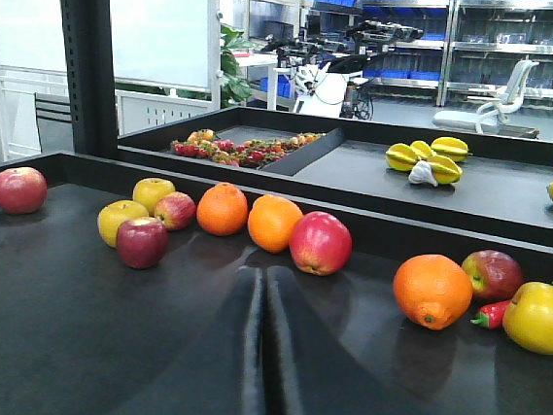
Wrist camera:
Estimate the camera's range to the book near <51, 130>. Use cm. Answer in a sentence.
There isn't a book in this view.
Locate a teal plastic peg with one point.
I can't tell, because I don't see any teal plastic peg.
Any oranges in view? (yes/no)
Yes
